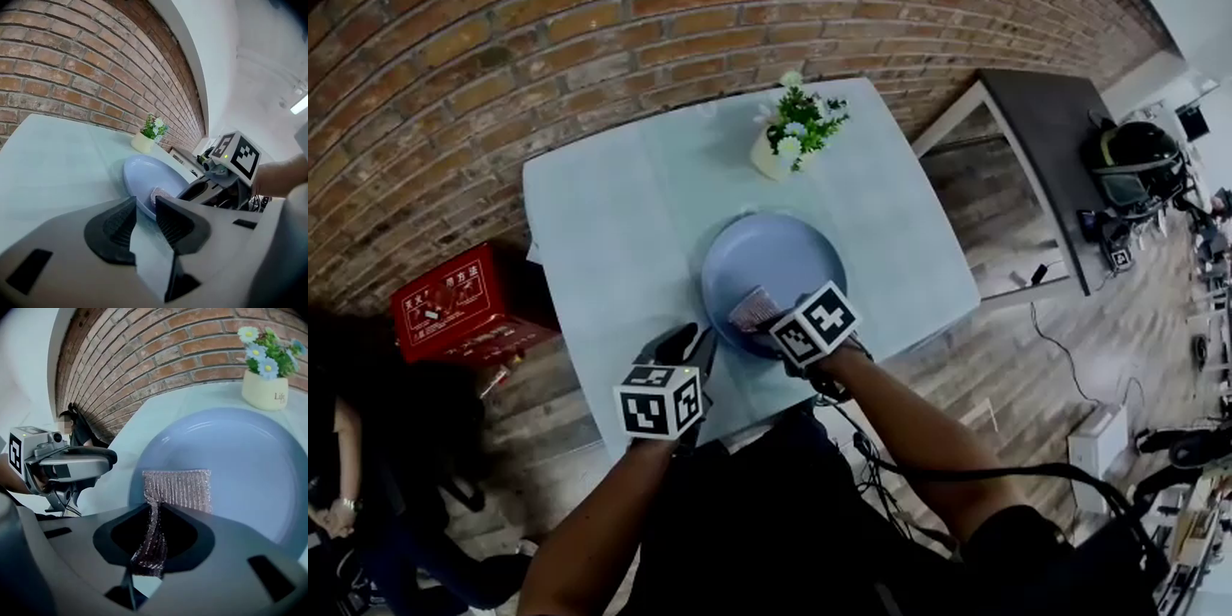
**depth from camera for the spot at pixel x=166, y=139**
101.4 centimetres

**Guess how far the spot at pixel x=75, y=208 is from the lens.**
8.9 centimetres

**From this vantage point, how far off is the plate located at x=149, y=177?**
26.5 centimetres

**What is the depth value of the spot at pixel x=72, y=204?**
9.1 centimetres

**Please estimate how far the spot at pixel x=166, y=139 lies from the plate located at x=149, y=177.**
79.8 centimetres

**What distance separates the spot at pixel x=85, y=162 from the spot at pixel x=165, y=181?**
24.0 centimetres

